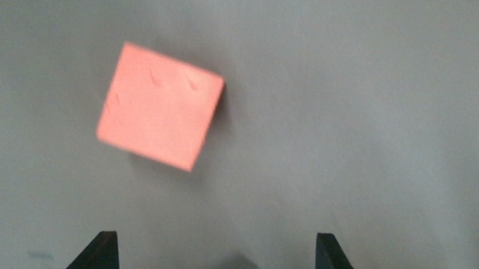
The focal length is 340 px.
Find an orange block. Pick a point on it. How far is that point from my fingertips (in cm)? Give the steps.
Where the fingertips would meet: pixel (217, 254), depth ≈ 16.4 cm
Orange block: pixel (162, 97), depth ≈ 19.9 cm
Ahead = object depth - fingertip depth = 19.9 - 16.4 = 3.5 cm
Right of the fingertips ≈ -3.4 cm
Down from the fingertips ≈ -8.0 cm
Straight-line distance = √(ahead² + right² + down²) = √(3.5² + (-3.4)² + (-8.0)²) = 9.4 cm
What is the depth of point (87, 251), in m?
0.13
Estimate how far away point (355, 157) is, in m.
0.27
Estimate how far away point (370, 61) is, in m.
0.26
